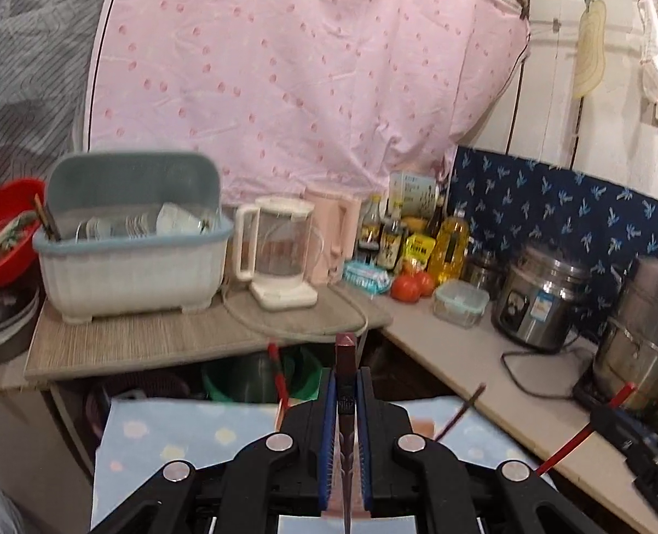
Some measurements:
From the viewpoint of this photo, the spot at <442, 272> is 103.4 centimeters away.
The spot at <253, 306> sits 73.5 centimeters from the camera.
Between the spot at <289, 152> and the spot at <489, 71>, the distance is 86.2 centimeters.
